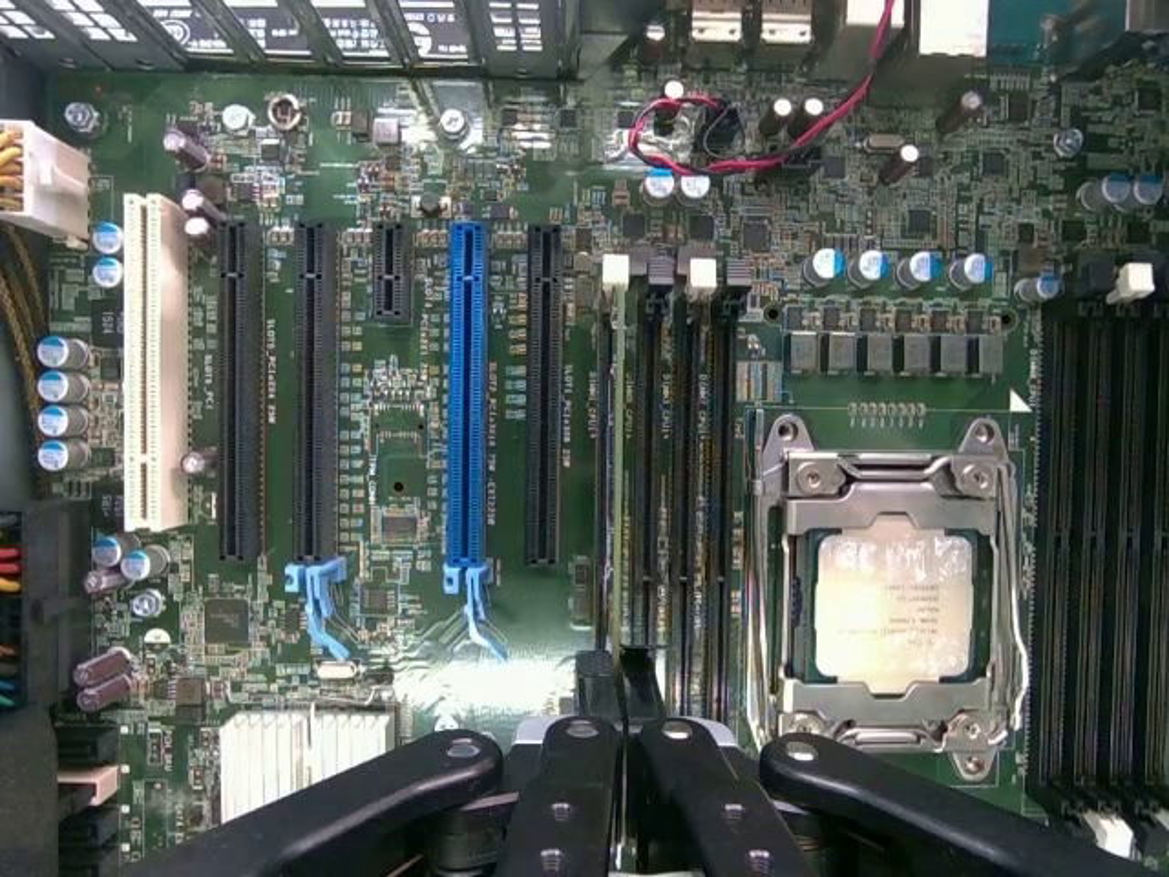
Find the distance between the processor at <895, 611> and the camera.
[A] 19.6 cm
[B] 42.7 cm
A
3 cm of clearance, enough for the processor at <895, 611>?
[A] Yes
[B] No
B
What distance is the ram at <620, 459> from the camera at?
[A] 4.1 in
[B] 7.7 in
B
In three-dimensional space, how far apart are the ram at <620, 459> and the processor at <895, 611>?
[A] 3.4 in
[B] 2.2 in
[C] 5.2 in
A
